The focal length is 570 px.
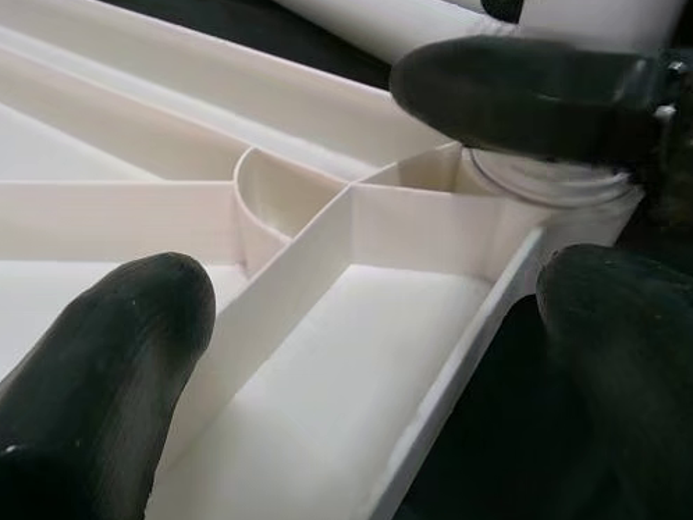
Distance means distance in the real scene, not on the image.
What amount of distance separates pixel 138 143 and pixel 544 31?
143mm

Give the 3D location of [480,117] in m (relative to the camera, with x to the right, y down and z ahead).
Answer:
(0.029, -0.031, 0.124)

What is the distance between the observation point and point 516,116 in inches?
4.72

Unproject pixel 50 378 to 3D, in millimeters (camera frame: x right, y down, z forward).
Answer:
(-32, 13, 60)

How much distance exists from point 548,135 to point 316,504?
9.3 centimetres

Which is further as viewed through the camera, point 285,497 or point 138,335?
point 285,497

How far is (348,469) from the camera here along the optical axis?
0.418 feet

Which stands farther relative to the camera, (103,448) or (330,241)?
(330,241)

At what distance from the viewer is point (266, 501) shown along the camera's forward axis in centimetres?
12.3

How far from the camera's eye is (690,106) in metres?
0.117

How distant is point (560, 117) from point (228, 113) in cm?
11.7

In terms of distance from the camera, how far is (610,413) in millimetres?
80

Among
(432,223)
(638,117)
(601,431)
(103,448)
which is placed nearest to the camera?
(103,448)

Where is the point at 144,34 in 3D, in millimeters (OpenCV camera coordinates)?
(-77, -86, 210)

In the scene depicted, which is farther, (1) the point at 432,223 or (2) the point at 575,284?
(1) the point at 432,223

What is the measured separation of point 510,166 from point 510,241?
2.3 centimetres

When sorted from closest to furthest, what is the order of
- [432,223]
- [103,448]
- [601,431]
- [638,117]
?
[103,448]
[601,431]
[638,117]
[432,223]

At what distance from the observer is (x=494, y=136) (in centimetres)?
12.6

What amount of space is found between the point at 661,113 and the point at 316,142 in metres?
0.104

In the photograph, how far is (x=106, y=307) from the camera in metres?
0.071

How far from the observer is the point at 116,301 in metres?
0.074

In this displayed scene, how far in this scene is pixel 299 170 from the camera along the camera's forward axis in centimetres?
17.8

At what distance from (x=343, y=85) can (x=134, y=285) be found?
0.127 m
